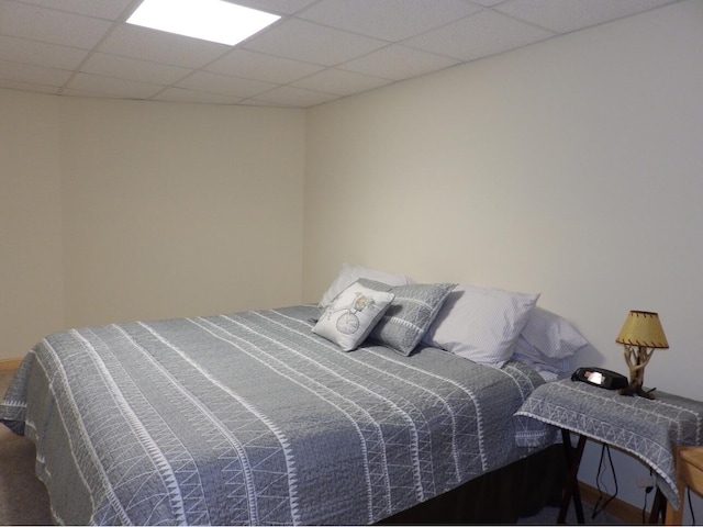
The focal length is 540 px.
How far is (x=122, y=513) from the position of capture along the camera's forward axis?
1435 millimetres

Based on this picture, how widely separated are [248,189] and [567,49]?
114 inches

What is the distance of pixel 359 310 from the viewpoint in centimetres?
277

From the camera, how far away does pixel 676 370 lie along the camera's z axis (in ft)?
7.42

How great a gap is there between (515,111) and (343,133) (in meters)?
1.69

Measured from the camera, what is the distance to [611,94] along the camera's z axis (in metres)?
2.44

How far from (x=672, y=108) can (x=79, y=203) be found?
157 inches

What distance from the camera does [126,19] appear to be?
2.44 meters

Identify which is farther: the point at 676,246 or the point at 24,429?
the point at 24,429

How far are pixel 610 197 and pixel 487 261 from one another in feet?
2.59

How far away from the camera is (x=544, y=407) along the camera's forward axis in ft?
6.99

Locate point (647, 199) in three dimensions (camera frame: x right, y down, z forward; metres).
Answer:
(1.28, -0.28, 2.33)

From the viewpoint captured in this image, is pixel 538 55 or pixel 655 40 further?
pixel 538 55

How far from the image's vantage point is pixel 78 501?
1.64 meters

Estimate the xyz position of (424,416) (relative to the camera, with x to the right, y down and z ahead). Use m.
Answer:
(0.27, 0.57, 1.99)

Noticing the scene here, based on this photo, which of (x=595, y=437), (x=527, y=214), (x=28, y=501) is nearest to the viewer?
(x=595, y=437)

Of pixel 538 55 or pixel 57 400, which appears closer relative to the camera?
pixel 57 400

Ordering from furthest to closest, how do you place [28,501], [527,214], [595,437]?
[527,214], [28,501], [595,437]

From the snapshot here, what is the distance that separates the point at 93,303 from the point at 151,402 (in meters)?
2.77

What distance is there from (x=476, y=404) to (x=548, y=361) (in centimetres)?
67

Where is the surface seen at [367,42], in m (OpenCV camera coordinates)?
(0.08, -1.12, 2.72)

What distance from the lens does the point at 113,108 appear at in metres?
4.21

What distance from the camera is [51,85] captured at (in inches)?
147
